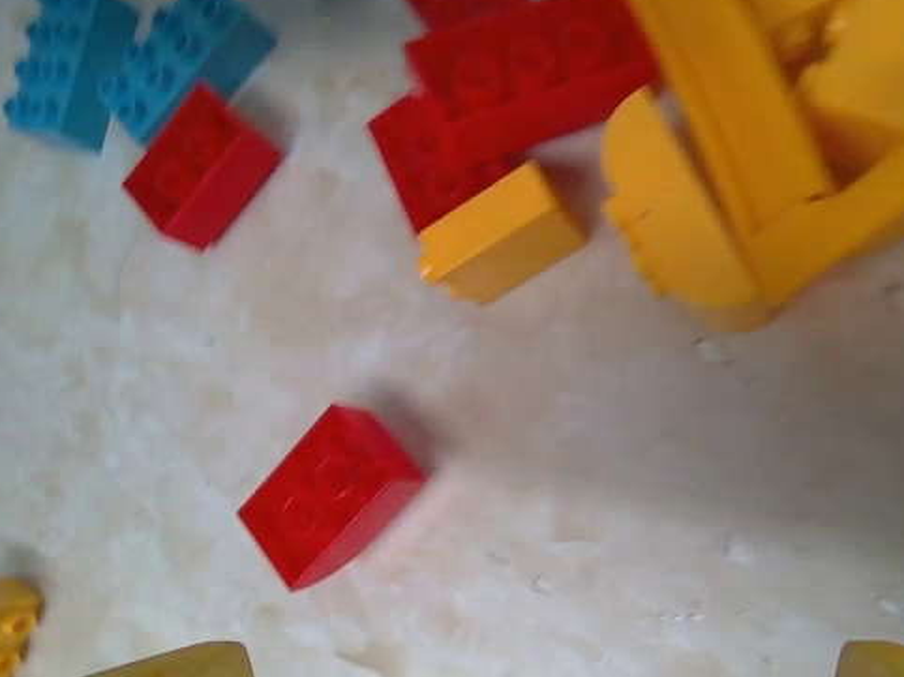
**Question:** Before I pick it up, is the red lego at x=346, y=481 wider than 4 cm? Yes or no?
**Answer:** yes

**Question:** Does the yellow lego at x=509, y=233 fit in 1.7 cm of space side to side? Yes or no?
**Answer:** no

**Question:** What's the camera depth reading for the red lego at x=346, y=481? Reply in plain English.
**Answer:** The camera sees the red lego at x=346, y=481 at a depth of 21.4 cm.

